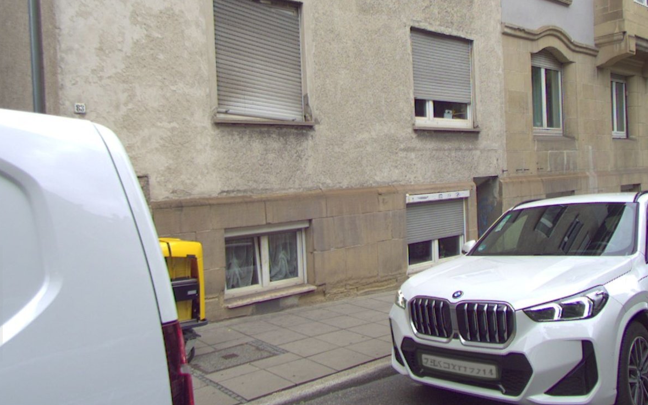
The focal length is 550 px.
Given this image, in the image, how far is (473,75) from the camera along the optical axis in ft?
34.8

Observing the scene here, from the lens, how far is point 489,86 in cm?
1084

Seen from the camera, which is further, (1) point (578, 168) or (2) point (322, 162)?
(1) point (578, 168)

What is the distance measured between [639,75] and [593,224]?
1137 cm

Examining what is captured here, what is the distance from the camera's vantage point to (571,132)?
44.1ft

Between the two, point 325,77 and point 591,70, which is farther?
point 591,70

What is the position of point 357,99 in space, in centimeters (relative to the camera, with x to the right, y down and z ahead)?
(55, -153, 845)

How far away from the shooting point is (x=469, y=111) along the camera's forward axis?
35.1 feet

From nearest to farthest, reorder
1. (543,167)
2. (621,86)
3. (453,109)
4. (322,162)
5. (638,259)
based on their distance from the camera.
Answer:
(638,259), (322,162), (453,109), (543,167), (621,86)

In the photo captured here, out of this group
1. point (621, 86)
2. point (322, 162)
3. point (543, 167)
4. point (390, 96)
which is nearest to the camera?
point (322, 162)

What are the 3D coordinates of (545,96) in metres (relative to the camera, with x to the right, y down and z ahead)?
(5.21, -2.38, 12.83)

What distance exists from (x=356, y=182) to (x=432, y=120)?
2284mm

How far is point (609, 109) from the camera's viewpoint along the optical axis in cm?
1444

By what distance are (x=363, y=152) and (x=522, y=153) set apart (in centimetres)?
478

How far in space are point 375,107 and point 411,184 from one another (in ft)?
4.69

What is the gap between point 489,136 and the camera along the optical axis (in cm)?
1081

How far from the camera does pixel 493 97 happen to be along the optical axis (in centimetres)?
1093

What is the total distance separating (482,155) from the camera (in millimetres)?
10678

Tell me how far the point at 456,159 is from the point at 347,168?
2742mm

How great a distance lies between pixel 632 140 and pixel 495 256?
1301cm

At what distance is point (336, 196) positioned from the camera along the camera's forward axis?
8085mm

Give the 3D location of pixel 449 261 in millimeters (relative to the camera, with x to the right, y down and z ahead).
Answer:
(1149, 507, 4982)

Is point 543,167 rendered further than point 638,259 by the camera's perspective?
Yes
